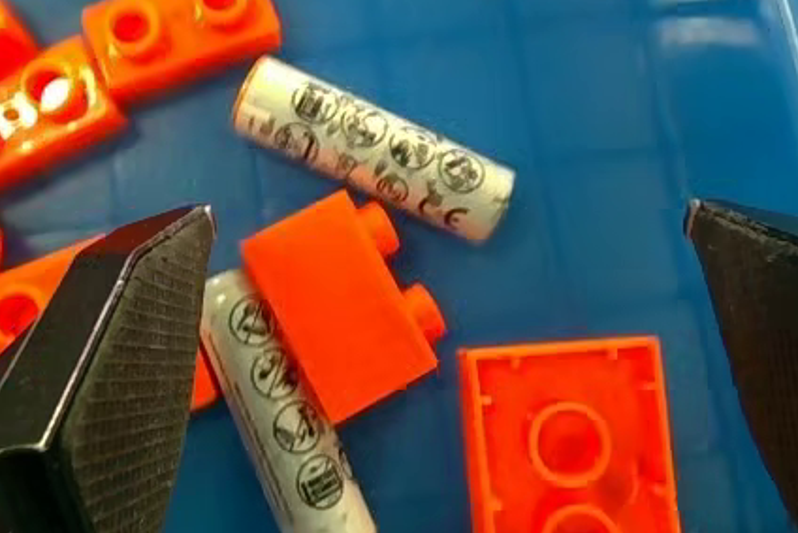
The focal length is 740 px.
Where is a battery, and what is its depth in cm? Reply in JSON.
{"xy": [315, 498], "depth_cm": 11.0}
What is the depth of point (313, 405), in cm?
11.3
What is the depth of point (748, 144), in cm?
13.8
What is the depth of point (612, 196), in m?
0.14
